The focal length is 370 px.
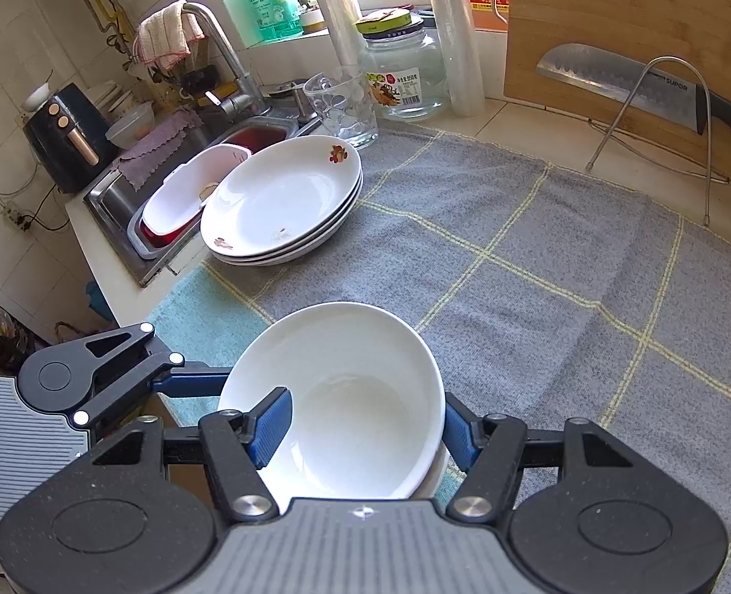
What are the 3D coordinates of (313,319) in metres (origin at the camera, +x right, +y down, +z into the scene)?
(-0.023, 0.010, 0.165)

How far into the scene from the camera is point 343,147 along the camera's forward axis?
373 mm

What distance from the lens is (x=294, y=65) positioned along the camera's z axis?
644 millimetres

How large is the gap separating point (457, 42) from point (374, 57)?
10.6 centimetres

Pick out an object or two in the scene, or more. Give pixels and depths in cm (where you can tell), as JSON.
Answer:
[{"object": "jar", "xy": [406, 77], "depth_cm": 40.2}, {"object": "sink", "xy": [160, 152], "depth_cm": 84.7}, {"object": "glass", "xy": [341, 112]}, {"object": "grey checked towel", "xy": [552, 288], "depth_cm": 26.1}]

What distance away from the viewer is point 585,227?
11.05 inches

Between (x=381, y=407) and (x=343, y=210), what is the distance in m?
0.209

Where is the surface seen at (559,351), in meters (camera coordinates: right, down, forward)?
(0.133, 0.036, 0.230)

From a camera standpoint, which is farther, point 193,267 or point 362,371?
point 193,267

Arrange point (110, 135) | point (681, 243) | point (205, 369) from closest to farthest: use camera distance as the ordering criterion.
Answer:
point (205, 369) → point (681, 243) → point (110, 135)

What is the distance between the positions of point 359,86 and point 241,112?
0.349m

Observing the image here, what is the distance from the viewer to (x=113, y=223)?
601mm

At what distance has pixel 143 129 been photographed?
2.704 ft

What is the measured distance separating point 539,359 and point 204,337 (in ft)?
0.939

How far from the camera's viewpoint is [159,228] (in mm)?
545

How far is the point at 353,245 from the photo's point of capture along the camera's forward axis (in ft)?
1.092

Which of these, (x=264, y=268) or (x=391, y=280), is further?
(x=264, y=268)

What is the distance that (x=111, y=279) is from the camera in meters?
0.459
